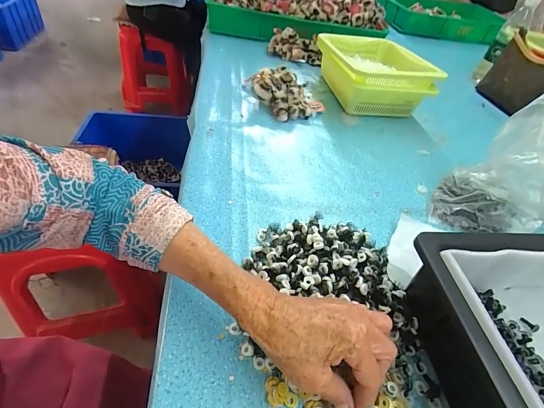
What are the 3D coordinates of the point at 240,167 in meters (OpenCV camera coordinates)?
(-0.050, -0.058, 0.480)

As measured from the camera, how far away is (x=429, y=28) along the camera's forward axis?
1.118m

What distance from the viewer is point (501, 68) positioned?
29.80 inches

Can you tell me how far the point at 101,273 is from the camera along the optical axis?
43.15 inches

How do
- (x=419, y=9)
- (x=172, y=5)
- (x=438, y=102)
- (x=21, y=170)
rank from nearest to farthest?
(x=21, y=170) < (x=438, y=102) < (x=419, y=9) < (x=172, y=5)

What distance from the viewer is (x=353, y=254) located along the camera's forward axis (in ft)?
1.198

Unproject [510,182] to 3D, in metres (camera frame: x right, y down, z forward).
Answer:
(0.320, -0.029, 0.404)

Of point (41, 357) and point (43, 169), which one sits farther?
point (41, 357)

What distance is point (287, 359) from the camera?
9.08 inches

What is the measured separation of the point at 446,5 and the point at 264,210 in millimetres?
1282

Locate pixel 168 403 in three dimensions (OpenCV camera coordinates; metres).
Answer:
(-0.087, 0.168, 0.254)

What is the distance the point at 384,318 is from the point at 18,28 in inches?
103.87

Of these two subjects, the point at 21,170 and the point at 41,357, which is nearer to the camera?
the point at 21,170

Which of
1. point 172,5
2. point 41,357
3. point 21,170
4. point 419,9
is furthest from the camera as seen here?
point 172,5

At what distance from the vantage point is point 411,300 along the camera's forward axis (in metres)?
0.347

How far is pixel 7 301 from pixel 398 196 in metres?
0.881

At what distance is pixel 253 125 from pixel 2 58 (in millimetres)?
2109

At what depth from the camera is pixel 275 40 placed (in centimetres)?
82.6

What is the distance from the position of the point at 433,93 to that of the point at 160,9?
51.27 inches

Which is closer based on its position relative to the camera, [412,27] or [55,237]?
[55,237]

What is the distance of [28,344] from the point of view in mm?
387

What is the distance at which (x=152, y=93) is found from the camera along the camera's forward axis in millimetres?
1737

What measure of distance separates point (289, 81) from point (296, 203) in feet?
0.984
